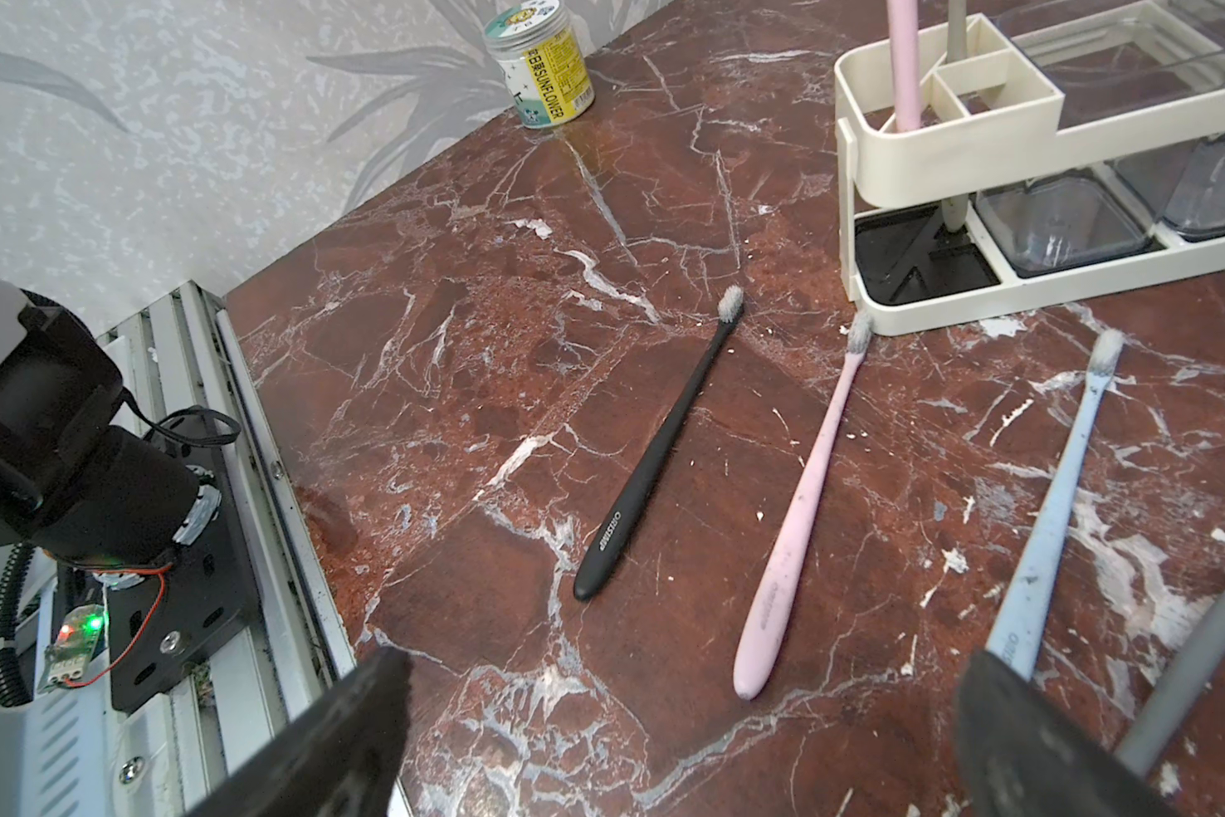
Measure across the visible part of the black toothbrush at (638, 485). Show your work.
Actual size ≈ 18.1 cm
Edge pixels: (578, 600), (742, 291)
Apparent size = √((742 − 578)² + (600 − 291)²) = 350 px
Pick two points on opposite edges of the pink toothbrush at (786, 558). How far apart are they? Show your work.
Actual size ≈ 18.4 cm
Edge pixels: (742, 697), (865, 314)
Apparent size = √((865 − 742)² + (697 − 314)²) = 402 px
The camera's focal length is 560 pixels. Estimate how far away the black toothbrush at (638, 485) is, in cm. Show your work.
Depth = focal length × actual size ÷ apparent size = 560 × 18.1 ÷ 350 = 29.0 cm
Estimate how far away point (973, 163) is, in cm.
24.1
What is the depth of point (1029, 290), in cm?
28.8
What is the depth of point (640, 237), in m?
0.419
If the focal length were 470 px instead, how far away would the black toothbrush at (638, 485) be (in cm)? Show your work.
Depth = focal length × actual size ÷ apparent size = 470 × 18.1 ÷ 350 = 24.3 cm
